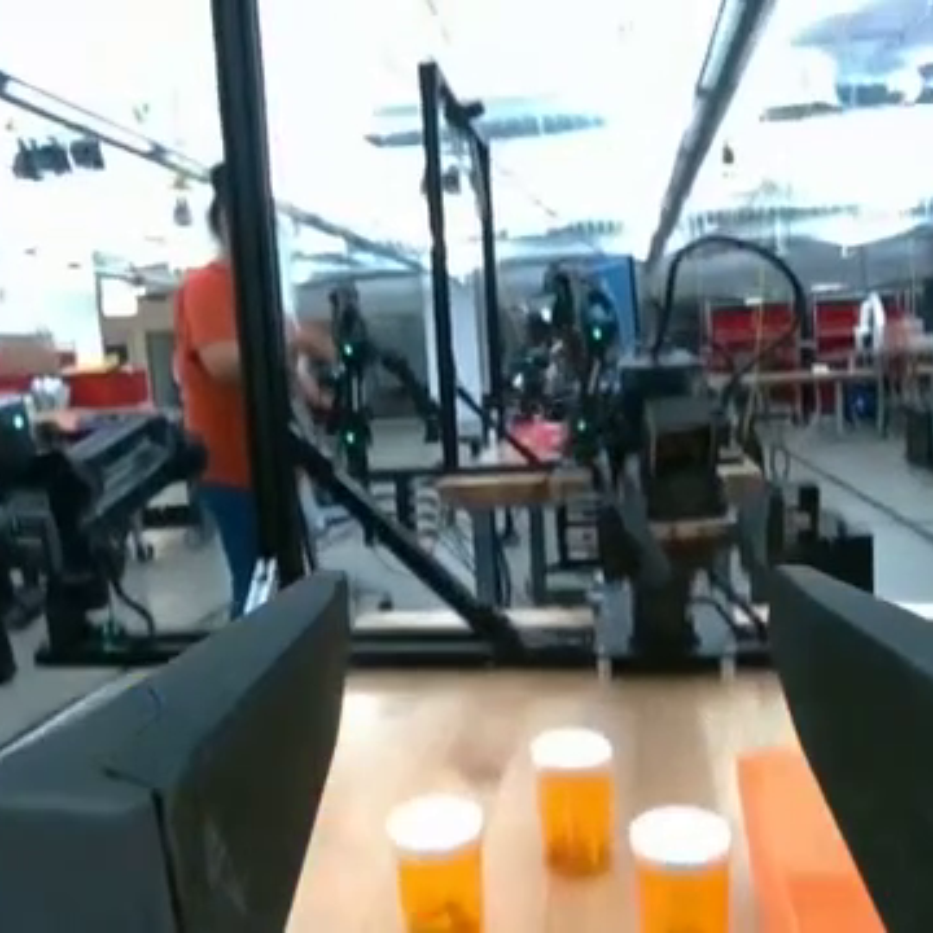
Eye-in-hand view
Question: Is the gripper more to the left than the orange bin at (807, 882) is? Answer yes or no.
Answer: Yes.

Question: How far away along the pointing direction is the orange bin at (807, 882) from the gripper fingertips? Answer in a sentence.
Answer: For the fingertips to be even with the orange bin at (807, 882), the arm must advance 9.4in.

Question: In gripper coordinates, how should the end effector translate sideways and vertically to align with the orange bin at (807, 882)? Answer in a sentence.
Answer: The in-plane displacement from the gripper axis to the orange bin at (807, 882) amounts to 6.0in to the right and 12.0in down.

